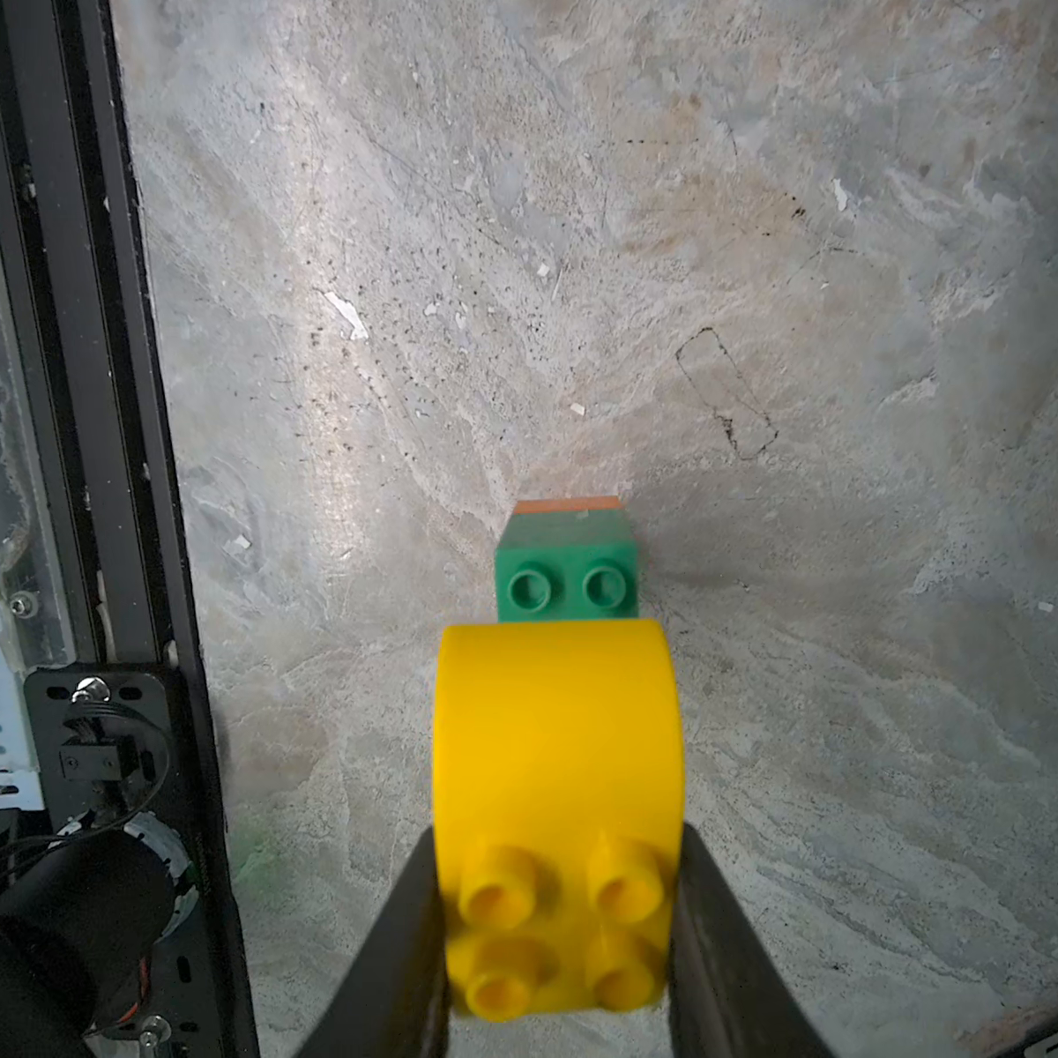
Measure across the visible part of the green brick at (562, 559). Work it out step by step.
Actual size ≈ 3.2 cm
Opposite edges: (495, 561), (638, 557)
Size in pixels = √((638 - 495)² + (561 - 557)²) = 143 px
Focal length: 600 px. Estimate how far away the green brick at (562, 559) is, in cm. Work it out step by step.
Distance = focal length · actual size / size in pixels = 600 · 3.2 / 143 = 13.4 cm
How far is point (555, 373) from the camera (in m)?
0.26
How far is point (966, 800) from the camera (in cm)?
28.9
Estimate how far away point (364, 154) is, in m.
0.24
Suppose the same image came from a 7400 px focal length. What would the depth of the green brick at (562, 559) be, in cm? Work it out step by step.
Distance = focal length · actual size / size in pixels = 7400 · 3.2 / 143 = 165.6 cm
